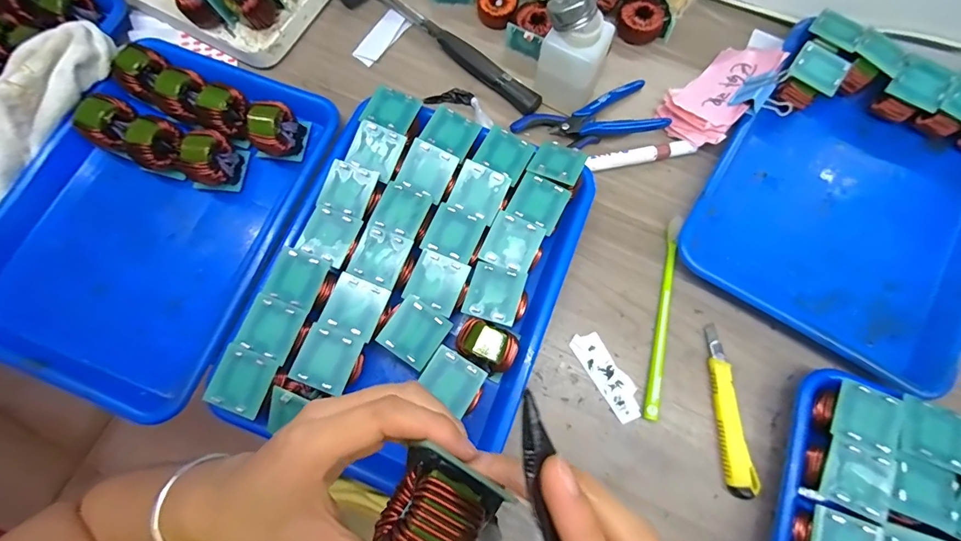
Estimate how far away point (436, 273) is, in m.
0.351
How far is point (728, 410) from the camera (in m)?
0.359
